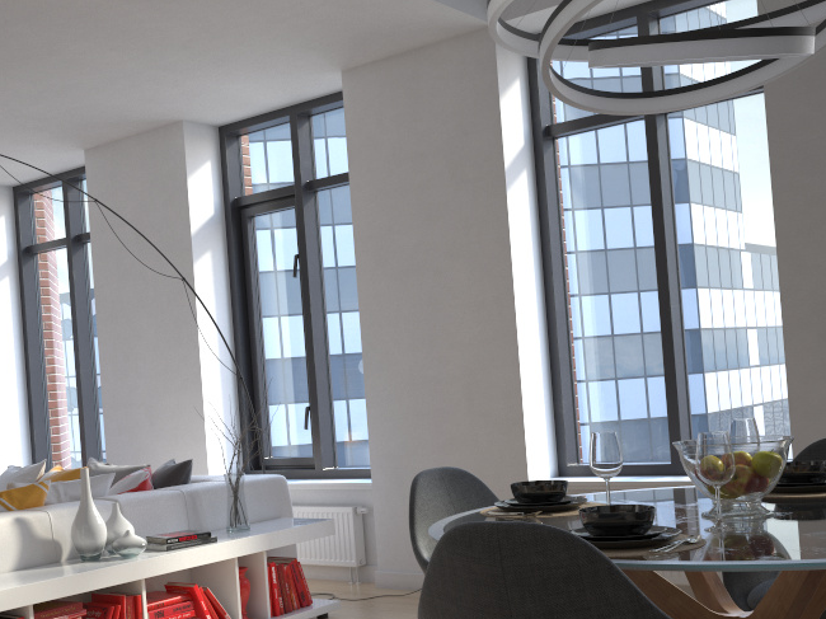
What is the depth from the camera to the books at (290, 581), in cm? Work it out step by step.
Edge pixels: (281, 557), (297, 609)
Real size across the line of sight ~ 27.3 cm
Size in the image = sqrt((297 - 281)**2 + (609 - 557)**2) = 54 px
Focal length ~ 1130 px
Distance from the camera = focal length * real size / size in the image = 1130 * 27.3 / 54 = 571.3 cm
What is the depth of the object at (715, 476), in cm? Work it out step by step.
Edge pixels: (707, 432), (721, 525)
Real size across the line of sight ~ 21.3 cm
Size in the image = sqrt((721 - 707)**2 + (525 - 432)**2) = 94 px
Distance from the camera = focal length * real size / size in the image = 1130 * 21.3 / 94 = 256.1 cm
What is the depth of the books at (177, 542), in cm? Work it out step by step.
Edge pixels: (147, 546), (217, 538)
Real size across the line of sight ~ 32.3 cm
Size in the image = sqrt((217 - 147)**2 + (546 - 538)**2) = 70 px
Distance from the camera = focal length * real size / size in the image = 1130 * 32.3 / 70 = 521.4 cm
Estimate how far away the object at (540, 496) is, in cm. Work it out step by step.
Edge pixels: (494, 504), (585, 499)
Real size across the line of sight ~ 25.7 cm
Size in the image = sqrt((585 - 494)**2 + (504 - 499)**2) = 91 px
Distance from the camera = focal length * real size / size in the image = 1130 * 25.7 / 91 = 319.1 cm
